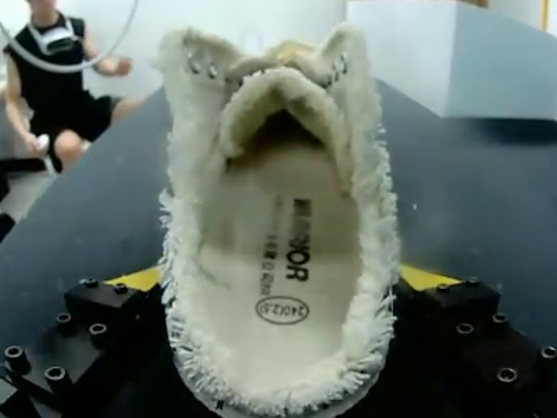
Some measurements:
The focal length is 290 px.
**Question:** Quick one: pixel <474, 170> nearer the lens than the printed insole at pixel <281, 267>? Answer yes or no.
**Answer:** no

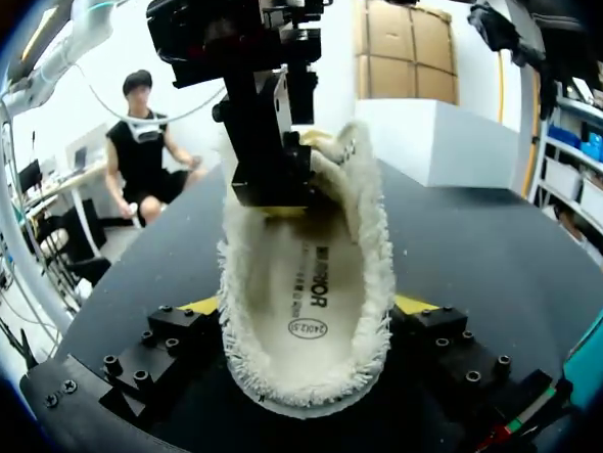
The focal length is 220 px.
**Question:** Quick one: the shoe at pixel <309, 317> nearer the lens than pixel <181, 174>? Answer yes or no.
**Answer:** yes

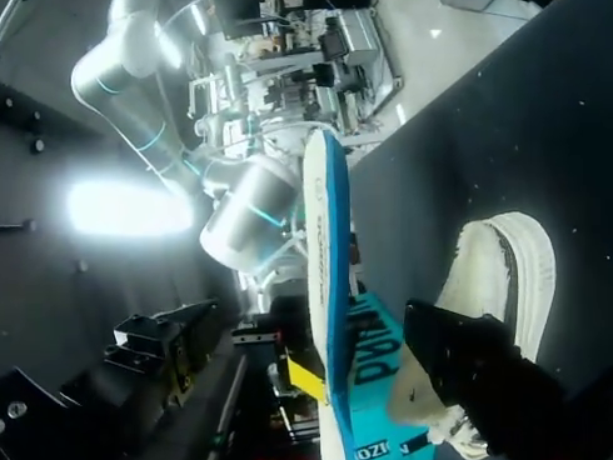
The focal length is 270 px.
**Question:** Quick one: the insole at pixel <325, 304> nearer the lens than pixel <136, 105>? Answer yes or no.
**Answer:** yes

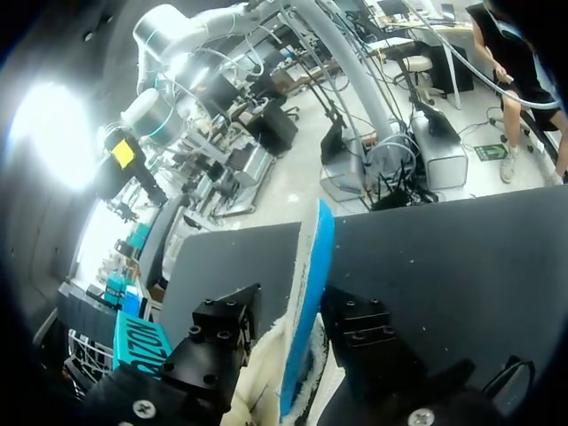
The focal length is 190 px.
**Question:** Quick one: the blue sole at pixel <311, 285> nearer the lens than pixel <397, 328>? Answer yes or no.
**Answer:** yes

